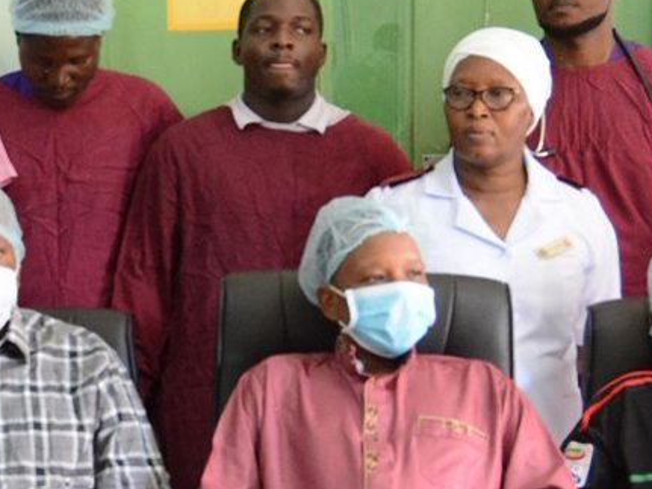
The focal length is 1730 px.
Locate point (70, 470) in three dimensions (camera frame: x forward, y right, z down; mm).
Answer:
(2853, -424, 375)

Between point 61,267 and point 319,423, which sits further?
point 61,267

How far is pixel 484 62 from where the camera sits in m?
3.39

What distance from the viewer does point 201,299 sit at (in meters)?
3.69

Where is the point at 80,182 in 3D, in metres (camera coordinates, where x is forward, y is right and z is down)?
(3.82, -0.54, -0.14)

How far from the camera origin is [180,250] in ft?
12.4

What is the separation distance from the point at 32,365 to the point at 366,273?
1.91 feet

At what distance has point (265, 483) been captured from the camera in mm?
2899

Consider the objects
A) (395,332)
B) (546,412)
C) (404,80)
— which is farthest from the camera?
(404,80)

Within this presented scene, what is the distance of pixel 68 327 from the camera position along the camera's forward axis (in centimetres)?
298

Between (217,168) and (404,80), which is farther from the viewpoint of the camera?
(404,80)

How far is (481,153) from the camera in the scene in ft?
11.0

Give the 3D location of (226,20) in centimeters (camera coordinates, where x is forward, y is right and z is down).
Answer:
(442, -26, -57)

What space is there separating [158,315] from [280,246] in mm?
319

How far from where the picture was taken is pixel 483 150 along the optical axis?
3358 mm

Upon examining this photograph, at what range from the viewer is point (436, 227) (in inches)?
134

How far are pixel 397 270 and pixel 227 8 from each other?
167 centimetres

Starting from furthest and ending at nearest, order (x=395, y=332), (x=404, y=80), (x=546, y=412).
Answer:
(x=404, y=80) → (x=546, y=412) → (x=395, y=332)

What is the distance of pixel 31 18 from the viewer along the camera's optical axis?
3735 mm

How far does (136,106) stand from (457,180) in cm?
86

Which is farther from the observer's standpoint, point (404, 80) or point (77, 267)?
point (404, 80)

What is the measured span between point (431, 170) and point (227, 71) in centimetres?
109

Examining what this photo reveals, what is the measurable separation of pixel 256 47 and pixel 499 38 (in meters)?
0.58
